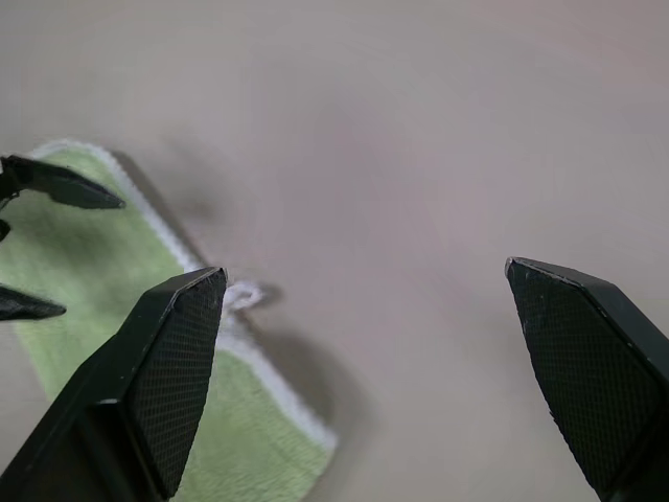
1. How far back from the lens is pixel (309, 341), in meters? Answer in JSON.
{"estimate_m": 0.262}
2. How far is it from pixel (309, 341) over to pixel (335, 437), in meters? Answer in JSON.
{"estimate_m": 0.059}
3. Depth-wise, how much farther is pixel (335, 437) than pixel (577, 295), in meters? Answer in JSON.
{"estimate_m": 0.158}
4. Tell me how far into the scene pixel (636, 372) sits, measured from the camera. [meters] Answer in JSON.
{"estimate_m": 0.061}
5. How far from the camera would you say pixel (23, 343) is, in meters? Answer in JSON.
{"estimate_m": 0.280}
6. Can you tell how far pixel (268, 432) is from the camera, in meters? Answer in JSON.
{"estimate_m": 0.234}
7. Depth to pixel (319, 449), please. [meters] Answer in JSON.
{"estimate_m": 0.229}
